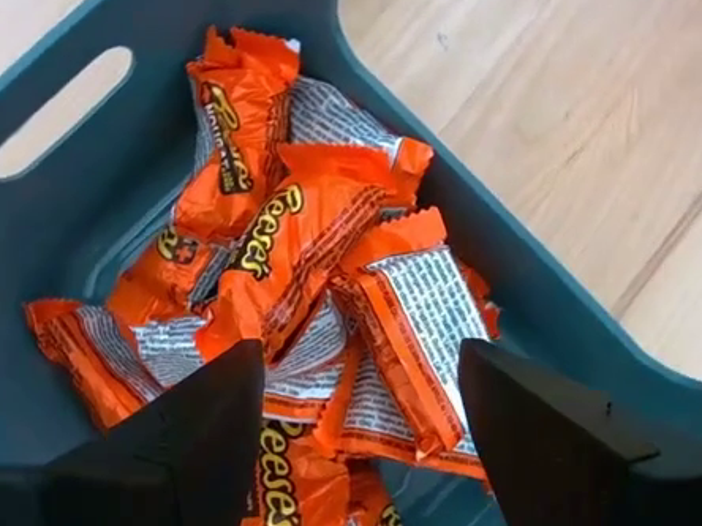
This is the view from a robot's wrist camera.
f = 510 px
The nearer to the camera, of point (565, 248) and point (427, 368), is point (427, 368).
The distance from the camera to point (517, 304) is 17.5 cm.
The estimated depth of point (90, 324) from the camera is 16.1 cm.
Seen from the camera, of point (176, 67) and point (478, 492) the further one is point (478, 492).
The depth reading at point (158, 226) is 18.3 cm.
